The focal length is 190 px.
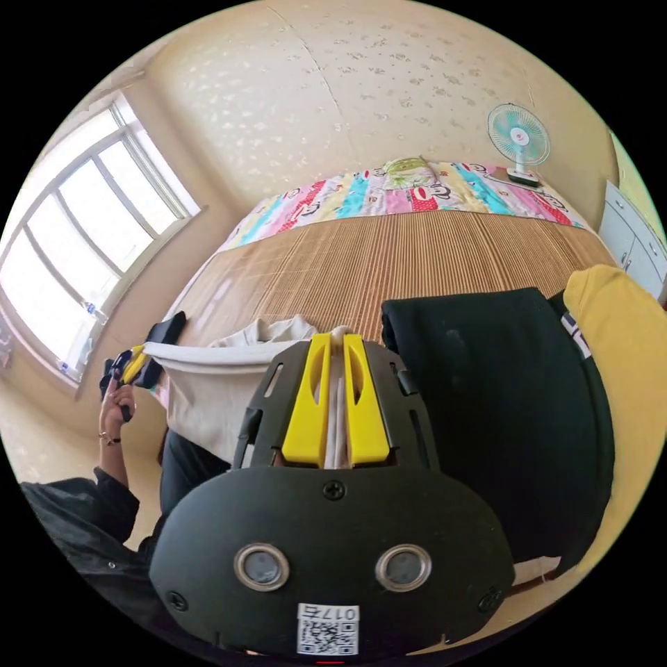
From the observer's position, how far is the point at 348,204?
0.950 metres

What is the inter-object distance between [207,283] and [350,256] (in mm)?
911

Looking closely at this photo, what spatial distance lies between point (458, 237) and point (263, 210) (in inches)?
62.98

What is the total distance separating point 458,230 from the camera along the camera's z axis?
56.0cm

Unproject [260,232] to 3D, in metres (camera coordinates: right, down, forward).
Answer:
(-0.501, -0.738, 1.163)

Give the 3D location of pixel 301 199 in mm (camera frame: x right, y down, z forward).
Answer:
(-241, -1087, 1261)

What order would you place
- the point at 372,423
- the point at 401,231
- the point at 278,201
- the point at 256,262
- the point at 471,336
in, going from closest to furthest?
the point at 372,423
the point at 471,336
the point at 401,231
the point at 256,262
the point at 278,201

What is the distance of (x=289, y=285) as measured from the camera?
2.270 ft

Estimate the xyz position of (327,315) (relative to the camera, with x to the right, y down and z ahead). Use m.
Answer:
(-0.016, -0.071, 0.554)

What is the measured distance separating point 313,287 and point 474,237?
60.7cm

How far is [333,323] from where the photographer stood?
527 millimetres

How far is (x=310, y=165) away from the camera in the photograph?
4.210ft

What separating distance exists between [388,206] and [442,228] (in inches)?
14.36

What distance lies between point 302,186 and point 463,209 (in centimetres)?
148.4

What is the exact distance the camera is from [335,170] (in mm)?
1284

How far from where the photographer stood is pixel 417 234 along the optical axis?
61.6 centimetres

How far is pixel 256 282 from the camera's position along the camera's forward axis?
78.9cm

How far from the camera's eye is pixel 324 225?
0.867 m

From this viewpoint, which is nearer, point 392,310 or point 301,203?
point 392,310

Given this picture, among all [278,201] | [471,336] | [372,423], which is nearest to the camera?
[372,423]

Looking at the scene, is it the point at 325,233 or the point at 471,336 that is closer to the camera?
the point at 471,336

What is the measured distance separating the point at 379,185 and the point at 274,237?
0.758m

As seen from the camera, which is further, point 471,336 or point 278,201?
point 278,201
